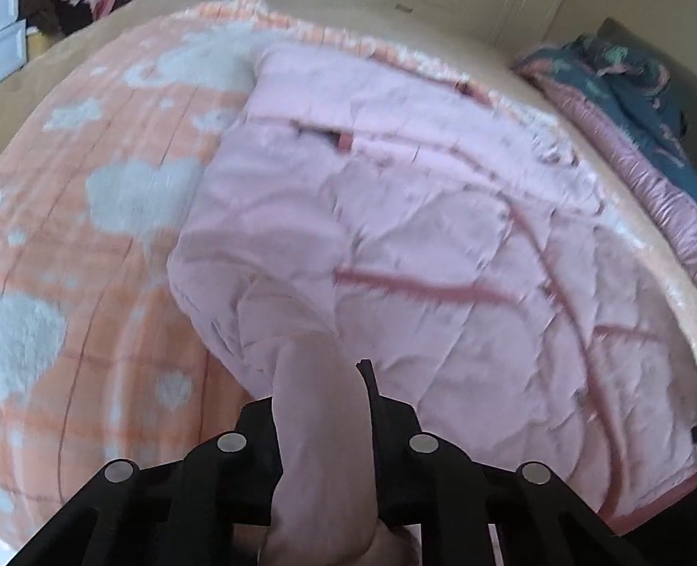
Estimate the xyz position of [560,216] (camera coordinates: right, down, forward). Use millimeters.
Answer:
(272, -85, 412)

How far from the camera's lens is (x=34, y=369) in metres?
0.14

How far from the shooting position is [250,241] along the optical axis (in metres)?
0.21

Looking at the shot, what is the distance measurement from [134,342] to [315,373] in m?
0.14

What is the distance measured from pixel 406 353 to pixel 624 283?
1.136 ft

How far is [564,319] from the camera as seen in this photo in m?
0.27

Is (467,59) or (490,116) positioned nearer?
(490,116)

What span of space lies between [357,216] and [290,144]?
0.322 feet

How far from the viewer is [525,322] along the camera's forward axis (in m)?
0.25

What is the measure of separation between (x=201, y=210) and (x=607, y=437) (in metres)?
0.34

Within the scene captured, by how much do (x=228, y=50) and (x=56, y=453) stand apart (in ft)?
1.89

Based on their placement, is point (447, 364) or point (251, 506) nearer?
point (251, 506)

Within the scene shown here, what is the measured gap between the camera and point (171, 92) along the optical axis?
0.36 meters

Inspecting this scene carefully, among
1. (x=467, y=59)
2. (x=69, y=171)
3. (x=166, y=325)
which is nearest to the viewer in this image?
(x=166, y=325)

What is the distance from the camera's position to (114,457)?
0.14 meters

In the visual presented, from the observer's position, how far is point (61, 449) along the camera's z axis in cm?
12.4

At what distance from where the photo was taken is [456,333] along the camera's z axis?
0.22 metres

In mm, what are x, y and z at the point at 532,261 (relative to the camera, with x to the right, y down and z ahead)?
(170, -20, 312)

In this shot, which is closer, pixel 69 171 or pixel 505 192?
pixel 69 171

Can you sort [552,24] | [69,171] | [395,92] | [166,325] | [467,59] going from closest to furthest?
1. [166,325]
2. [69,171]
3. [395,92]
4. [467,59]
5. [552,24]

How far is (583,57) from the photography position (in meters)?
1.17

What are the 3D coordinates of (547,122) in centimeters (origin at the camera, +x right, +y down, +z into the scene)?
(53.7, -42.6, 81.9)

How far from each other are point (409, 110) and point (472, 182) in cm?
10.2
